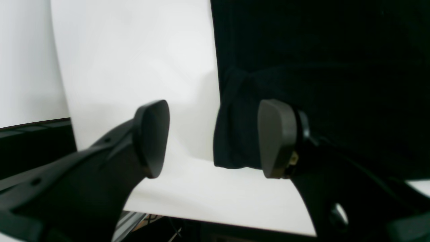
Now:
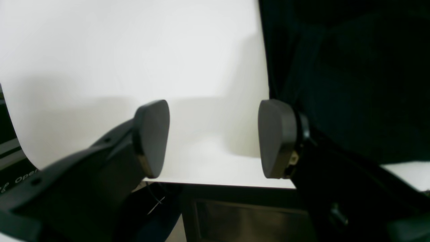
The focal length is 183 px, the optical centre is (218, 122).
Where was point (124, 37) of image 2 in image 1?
[186, 100]
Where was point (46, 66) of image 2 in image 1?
[116, 114]
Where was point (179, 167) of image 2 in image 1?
[220, 205]
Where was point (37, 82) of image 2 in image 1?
[106, 126]
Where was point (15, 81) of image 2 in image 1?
[87, 123]
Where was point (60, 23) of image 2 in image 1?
[135, 85]
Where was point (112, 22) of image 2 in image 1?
[178, 89]
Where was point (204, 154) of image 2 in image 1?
[243, 196]
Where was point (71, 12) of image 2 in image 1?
[146, 79]
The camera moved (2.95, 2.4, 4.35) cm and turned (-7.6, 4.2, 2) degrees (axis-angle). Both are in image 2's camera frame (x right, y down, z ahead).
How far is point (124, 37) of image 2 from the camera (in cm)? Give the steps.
In image 1: (186, 100)
Lens distortion: small
Without the rotation = (186, 100) rotated by (7.6, -4.2, -2) degrees = (170, 76)
Disparity in x = 170 − 124 = 46 px
Pixels from centre = 170 − 218 = -48 px
Depth = (focal length × move right − pixels from centre × move ahead) ÷ disparity = (183 × 2.95 − (-48) × 4.35) ÷ 46 = (539.85 − (-208.8)) ÷ 46 = 748.65 ÷ 46 = 16.3 cm
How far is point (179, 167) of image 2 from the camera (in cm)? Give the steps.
In image 1: (220, 205)
Lens distortion: small
Without the rotation = (220, 205) rotated by (7.6, -4.2, -2) degrees = (209, 177)
Disparity in x = 209 − 179 = 30 px
Pixels from centre = 209 − 218 = -9 px
Depth = (focal length × move right − pixels from centre × move ahead) ÷ disparity = (183 × 2.95 − (-9) × 4.35) ÷ 30 = (539.85 − (-39.15)) ÷ 30 = 579 ÷ 30 = 19.3 cm
